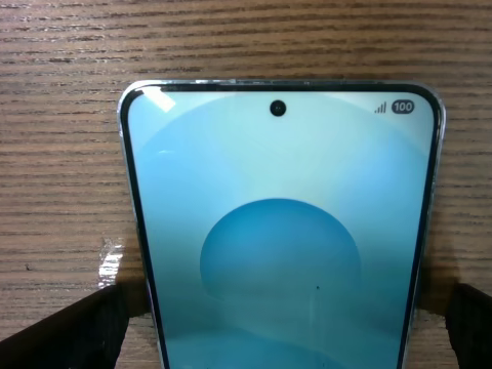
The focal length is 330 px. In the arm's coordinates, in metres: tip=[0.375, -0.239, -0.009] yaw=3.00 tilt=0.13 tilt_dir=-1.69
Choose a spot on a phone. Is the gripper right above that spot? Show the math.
Phone: pixel (282, 167)
Where the gripper would land: (287, 303)
Offset right in the image ≈ -0.002 m
Offset up in the image ≈ 0.041 m
Image right, in the arm's axes = (cos(yaw), sin(yaw)) = (cos(3.00), sin(3.00)) = (-0.990, 0.141)
Image up, in the arm's axes = (-sin(yaw), cos(yaw)) = (-0.141, -0.990)
Move = offset right × image right + offset up × image up = -0.002 × (-0.990, 0.141) + 0.041 × (-0.141, -0.990) = (-0.004, -0.041) m
Goal = tip + move = (0.375, -0.239) + (-0.004, -0.041) = (0.371, -0.280) m
Length of the move = √((-0.004)² + (-0.041)²) = 0.041 m
Lined up (within 0.02 m)? 0.041 ≥ 0.02, so no
